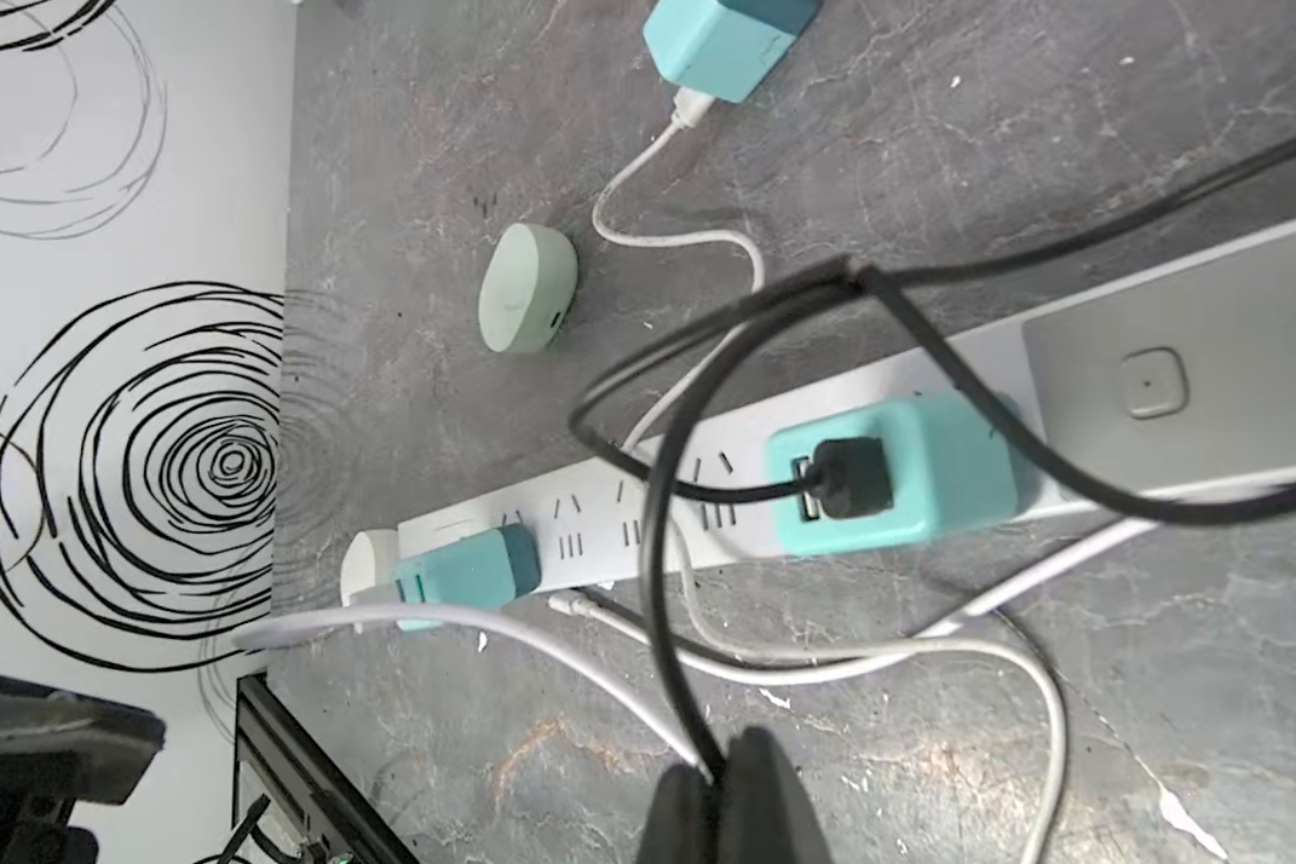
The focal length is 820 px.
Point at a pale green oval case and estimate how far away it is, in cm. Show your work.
Pixel: (526, 286)
Endpoints: (504, 354), (551, 228)
Apparent span = √((551 − 504)² + (354 − 228)²) = 134 px
Actual span ≈ 5.8 cm
Depth = focal length × actual span / apparent span = 820 × 5.8 / 134 = 35.5 cm
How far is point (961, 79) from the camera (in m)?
0.232
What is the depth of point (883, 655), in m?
0.229
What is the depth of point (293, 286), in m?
0.616
